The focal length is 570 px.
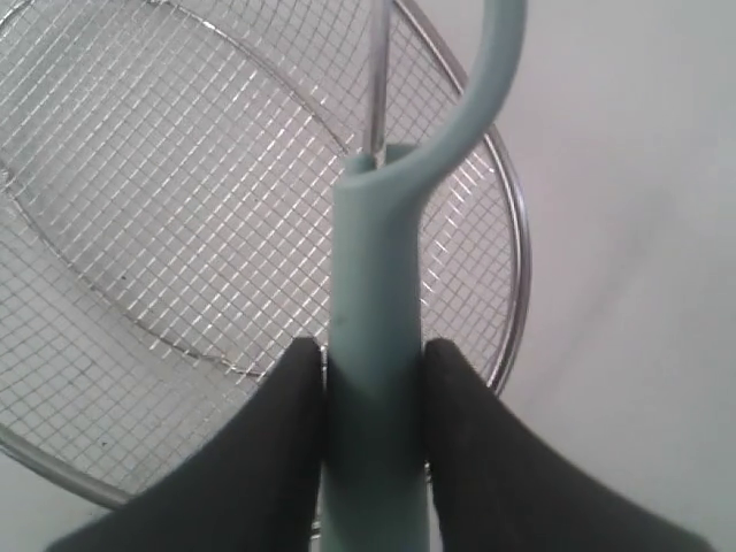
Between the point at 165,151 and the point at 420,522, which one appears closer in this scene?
the point at 420,522

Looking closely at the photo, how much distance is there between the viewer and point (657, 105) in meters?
0.265

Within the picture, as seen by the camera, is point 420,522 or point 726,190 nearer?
point 420,522

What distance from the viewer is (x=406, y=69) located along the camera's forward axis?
0.261m

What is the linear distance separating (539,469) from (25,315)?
250 millimetres

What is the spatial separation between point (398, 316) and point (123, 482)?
21.1 cm

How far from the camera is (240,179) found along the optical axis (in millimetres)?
260

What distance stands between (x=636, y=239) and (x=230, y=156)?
19.0cm

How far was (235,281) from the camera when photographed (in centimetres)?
25.7

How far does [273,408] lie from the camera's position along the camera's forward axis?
89 millimetres

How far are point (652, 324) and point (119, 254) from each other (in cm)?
24.3

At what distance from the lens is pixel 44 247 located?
0.253m

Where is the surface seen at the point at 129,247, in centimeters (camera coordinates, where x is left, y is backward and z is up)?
(10.7, -25.8, 0.1)

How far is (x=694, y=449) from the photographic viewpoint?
0.840 feet

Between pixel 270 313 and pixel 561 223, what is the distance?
139 mm

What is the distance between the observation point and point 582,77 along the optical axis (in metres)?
0.266

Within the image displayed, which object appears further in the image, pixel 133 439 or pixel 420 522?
pixel 133 439

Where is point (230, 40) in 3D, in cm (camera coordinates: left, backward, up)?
(6.3, -26.2, 9.6)

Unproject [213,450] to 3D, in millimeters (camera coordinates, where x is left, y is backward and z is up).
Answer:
(21, -79, -28)

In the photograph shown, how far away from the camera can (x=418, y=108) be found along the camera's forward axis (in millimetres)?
260

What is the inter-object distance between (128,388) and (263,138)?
12.9 cm
